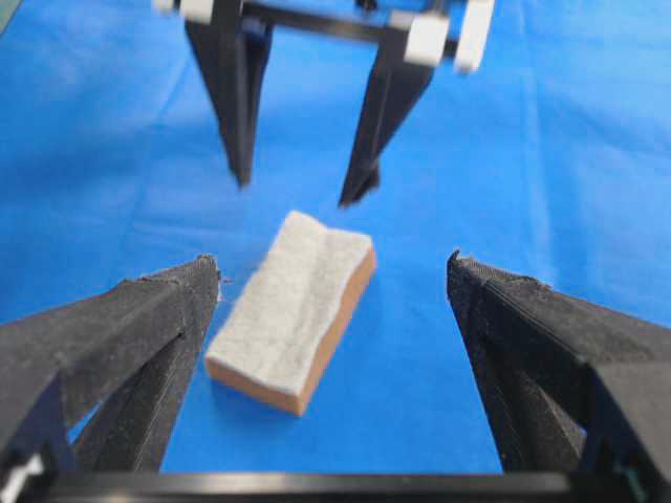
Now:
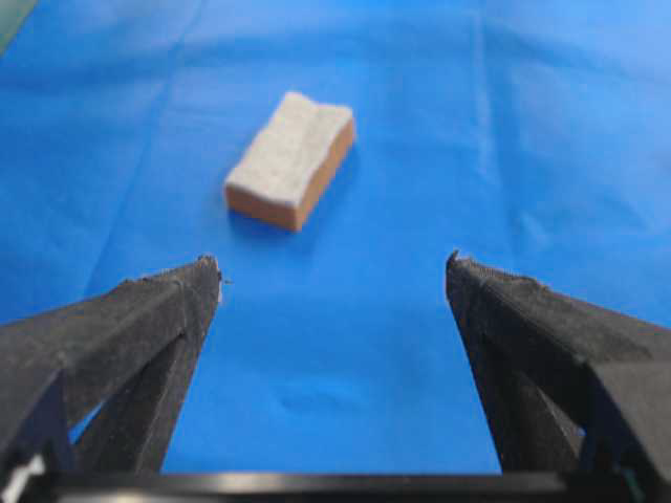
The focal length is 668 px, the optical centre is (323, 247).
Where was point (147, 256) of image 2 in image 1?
hidden
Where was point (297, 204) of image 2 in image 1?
[299, 390]
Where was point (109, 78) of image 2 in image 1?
[67, 165]
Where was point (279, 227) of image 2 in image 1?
[278, 408]
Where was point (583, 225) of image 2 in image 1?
out of view
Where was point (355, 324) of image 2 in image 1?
out of view
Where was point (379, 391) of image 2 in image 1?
out of view
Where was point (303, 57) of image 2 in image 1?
[311, 130]
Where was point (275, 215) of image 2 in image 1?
[271, 397]
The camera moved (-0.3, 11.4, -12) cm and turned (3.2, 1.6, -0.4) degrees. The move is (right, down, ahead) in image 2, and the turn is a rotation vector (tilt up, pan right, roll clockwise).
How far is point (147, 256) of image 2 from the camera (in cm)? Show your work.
Same point in image 1: hidden, so can't triangulate
Depth ≈ 43.5 cm
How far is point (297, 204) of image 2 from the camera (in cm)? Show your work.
Same point in image 1: (299, 390)
Lens distortion: small
With the camera's turn undone = (299, 390) rotated by (-3.2, -1.6, 0.4) degrees = (279, 430)
Disparity in y = 430 - 204 = 226 px
Pixels from centre = 430 - 247 = 183 px
Depth = (focal length * move down - pixels from centre * move ahead) / disparity = (668 * 11.4 - 183 * (-12)) / 226 = (7615.2 - (-2196)) / 226 = 9811.2 / 226 = 43.4 cm
